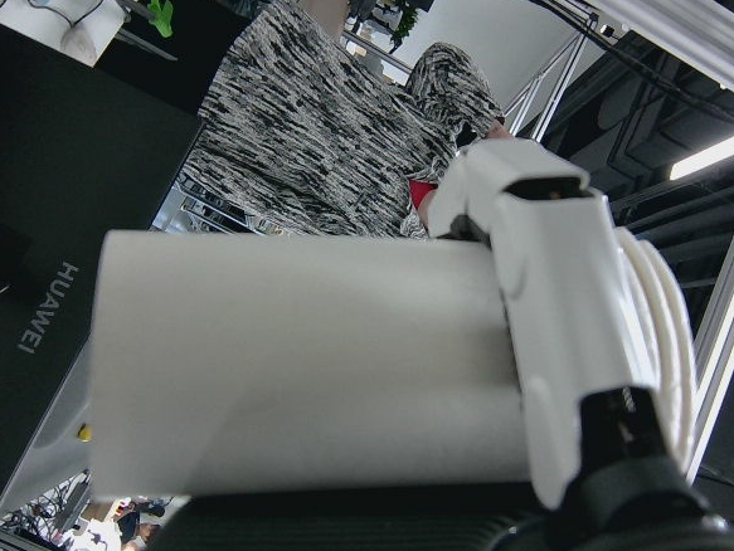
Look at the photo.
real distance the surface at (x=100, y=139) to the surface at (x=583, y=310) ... 67.2cm
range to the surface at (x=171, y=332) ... 11.4cm
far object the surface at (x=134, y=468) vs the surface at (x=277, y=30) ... the surface at (x=277, y=30)
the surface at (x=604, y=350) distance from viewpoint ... 9.4cm
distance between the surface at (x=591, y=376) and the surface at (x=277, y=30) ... 155.9cm
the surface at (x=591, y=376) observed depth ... 9.2cm
